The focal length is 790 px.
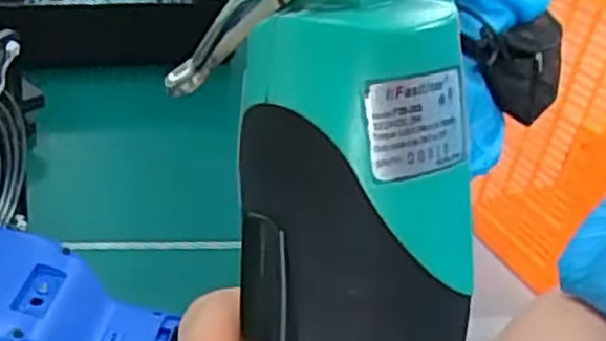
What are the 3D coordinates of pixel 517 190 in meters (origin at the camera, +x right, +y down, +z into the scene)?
(0.419, 0.042, 1.606)

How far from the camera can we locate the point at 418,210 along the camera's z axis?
0.452ft

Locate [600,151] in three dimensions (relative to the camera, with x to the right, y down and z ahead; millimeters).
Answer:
(516, -31, 1444)

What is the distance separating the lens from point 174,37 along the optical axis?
59.8cm

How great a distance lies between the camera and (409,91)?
0.134 meters

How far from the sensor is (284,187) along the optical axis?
0.135m

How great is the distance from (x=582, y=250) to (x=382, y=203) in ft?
0.795

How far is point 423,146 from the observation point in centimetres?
13.7

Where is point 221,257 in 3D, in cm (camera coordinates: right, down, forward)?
(-4.7, 4.9, 44.4)

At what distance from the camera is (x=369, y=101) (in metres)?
0.132

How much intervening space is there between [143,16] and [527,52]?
580mm

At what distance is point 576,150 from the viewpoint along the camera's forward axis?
4.746 ft

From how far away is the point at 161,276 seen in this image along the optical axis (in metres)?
0.433

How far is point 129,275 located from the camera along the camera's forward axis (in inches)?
16.81
